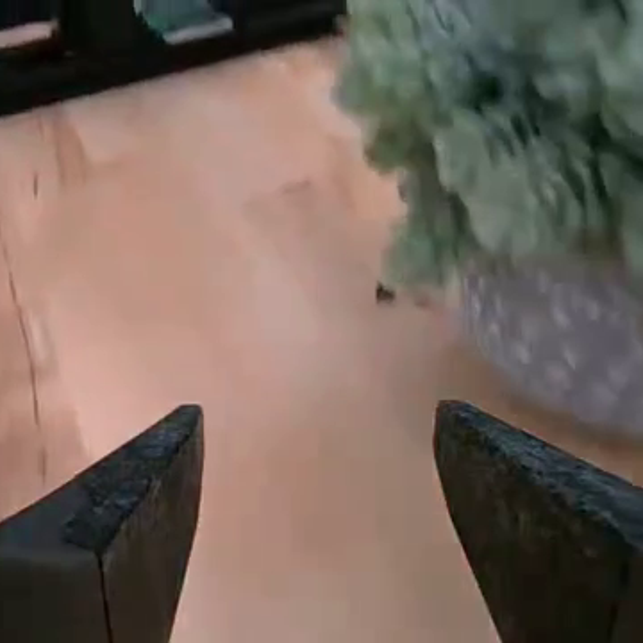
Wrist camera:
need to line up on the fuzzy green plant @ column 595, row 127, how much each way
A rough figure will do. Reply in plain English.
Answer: Go 2 inches to the right and 2 inches up.
